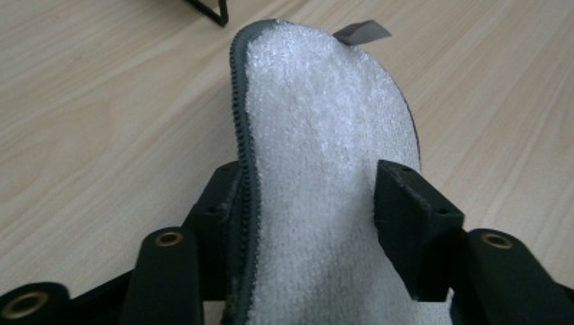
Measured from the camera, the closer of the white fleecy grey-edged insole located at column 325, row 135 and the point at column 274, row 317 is the point at column 274, row 317.
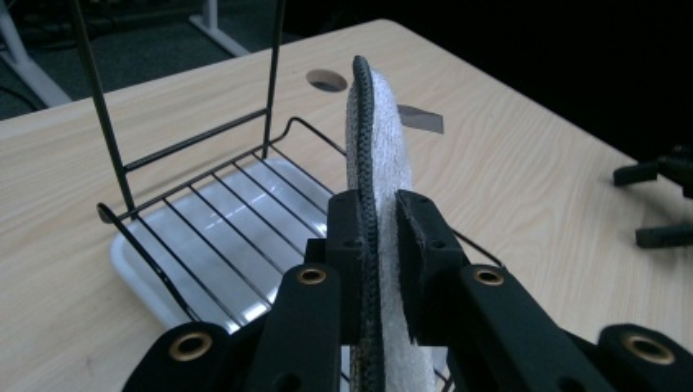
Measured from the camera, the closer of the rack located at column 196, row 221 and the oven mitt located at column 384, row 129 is the oven mitt.
